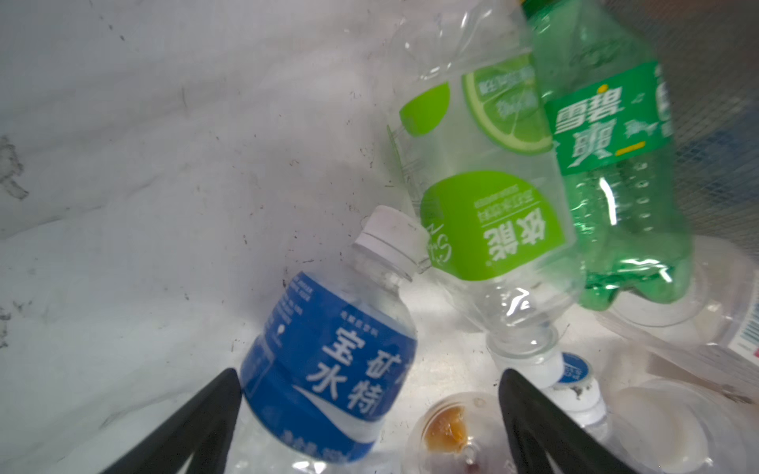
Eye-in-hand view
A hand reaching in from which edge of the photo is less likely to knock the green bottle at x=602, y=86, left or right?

left

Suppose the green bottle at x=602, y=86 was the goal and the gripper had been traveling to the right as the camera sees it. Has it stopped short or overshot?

stopped short

